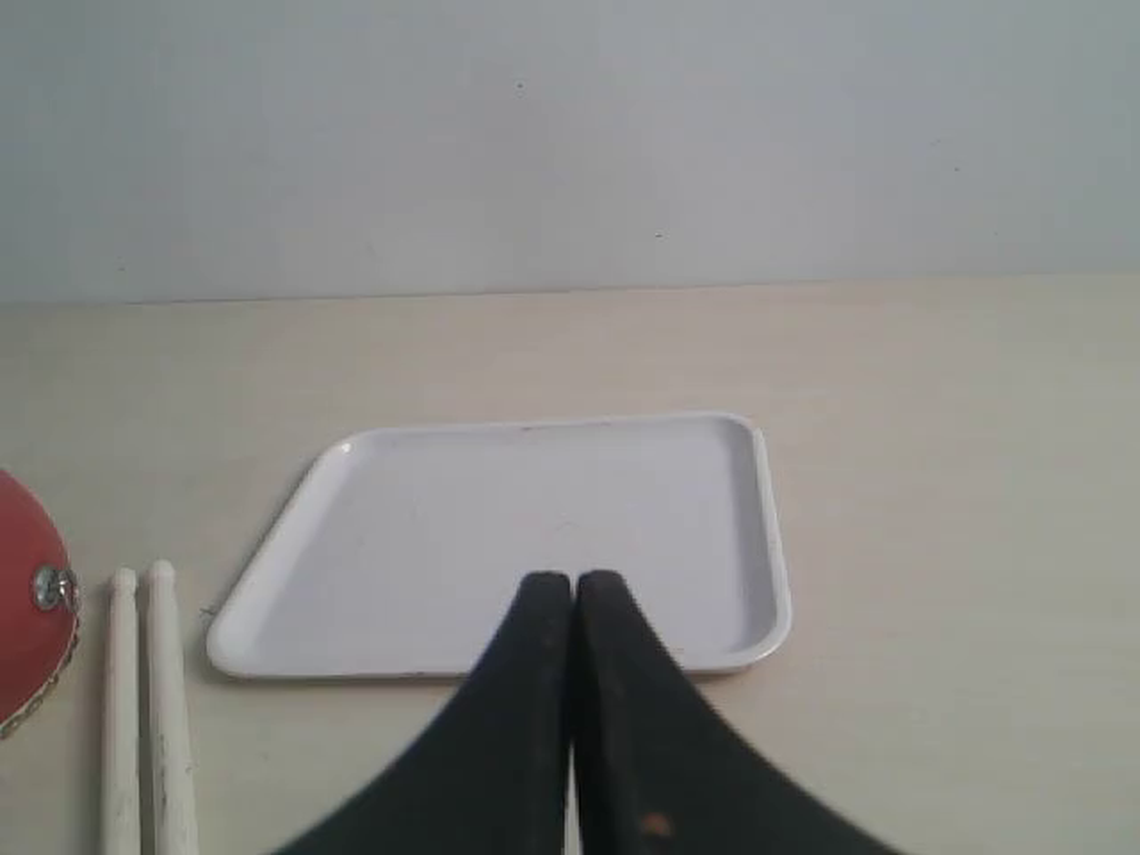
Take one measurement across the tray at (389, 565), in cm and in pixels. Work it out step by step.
Real size ≈ 26.2 cm
Edges: (259, 550), (779, 540)
Apparent size = √((779 − 259)² + (550 − 540)²) = 520 px
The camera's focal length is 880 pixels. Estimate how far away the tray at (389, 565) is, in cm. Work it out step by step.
Distance from the camera = focal length × real size / apparent size = 880 × 26.2 / 520 = 44.3 cm
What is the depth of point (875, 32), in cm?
57.8
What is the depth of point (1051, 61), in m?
0.566
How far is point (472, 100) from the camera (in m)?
0.660
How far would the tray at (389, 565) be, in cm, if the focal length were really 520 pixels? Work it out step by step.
Distance from the camera = focal length × real size / apparent size = 520 × 26.2 / 520 = 26.2 cm
